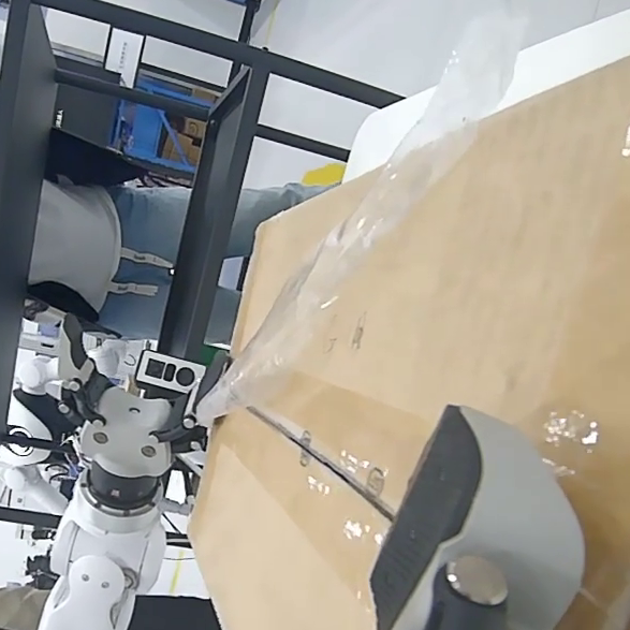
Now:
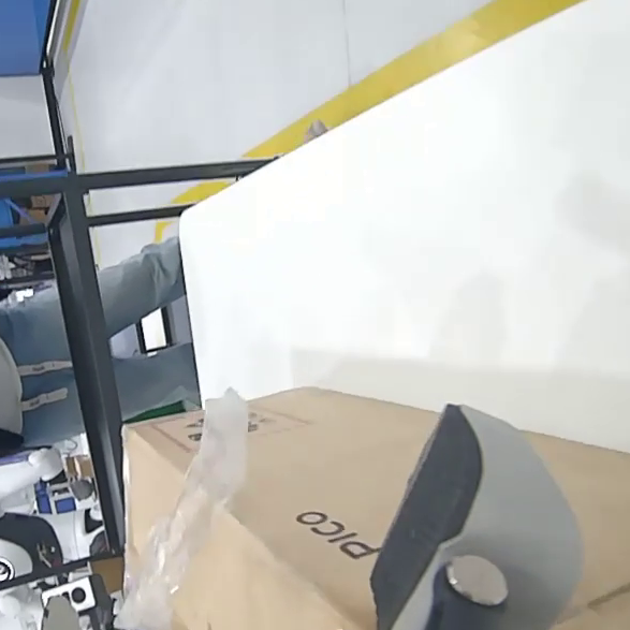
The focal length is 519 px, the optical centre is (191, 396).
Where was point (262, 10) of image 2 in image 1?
[496, 3]
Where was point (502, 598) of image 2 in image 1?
on the gripper
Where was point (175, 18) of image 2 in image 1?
out of view
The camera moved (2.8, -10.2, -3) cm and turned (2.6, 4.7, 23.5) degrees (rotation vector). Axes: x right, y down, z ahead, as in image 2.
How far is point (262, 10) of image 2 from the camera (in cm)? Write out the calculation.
Match in image 1: (496, 3)
Lens distortion: too large to triangulate
Estimated depth ≈ 132.0 cm
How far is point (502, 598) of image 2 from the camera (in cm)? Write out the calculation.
Match in image 1: it moves with the camera, so can't triangulate
Estimated depth ≈ 7.0 cm
